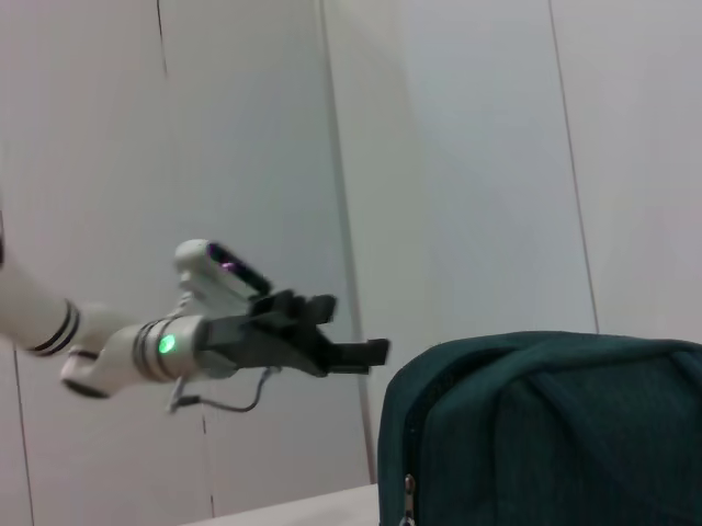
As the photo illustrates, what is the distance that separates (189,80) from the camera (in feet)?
4.67

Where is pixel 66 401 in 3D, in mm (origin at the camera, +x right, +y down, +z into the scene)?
(-573, 269, 1316)

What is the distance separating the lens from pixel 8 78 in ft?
4.41

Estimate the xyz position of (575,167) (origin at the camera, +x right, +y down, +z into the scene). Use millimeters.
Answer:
(238, -108, 733)

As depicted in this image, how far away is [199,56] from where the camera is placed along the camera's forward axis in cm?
143.4

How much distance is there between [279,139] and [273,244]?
231 mm

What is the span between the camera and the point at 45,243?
1.33m

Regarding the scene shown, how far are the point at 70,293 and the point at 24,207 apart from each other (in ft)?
0.63

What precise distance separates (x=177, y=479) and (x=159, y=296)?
0.37 metres

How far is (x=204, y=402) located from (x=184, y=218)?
1.252 ft

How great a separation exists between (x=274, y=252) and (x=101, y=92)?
1.584ft

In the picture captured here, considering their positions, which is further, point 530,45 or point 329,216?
point 329,216

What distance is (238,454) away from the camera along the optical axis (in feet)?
4.51

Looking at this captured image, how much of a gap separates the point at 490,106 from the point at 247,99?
0.72 m

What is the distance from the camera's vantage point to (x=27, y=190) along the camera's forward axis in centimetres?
133.2

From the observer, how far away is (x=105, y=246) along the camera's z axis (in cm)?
135.5

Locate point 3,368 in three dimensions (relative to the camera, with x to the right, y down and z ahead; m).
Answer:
(-0.689, 0.202, 1.302)

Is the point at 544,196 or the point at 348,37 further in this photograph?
the point at 348,37

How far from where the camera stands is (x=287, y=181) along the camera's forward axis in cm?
143.5

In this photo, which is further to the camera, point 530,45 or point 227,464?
point 227,464

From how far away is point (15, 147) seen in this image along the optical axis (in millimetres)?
1333
